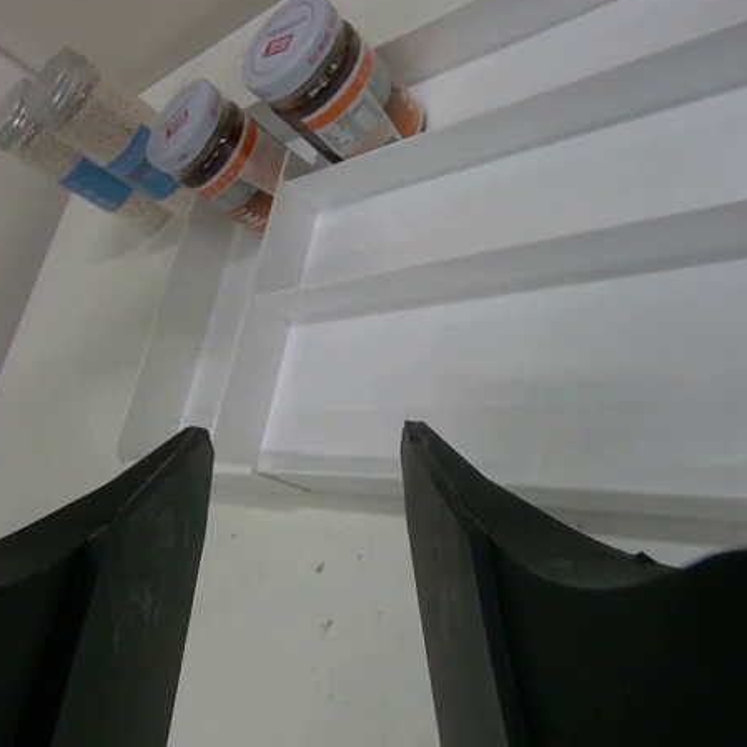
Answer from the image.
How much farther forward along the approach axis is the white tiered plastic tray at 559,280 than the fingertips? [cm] 12.7
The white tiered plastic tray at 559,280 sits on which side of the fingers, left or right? right
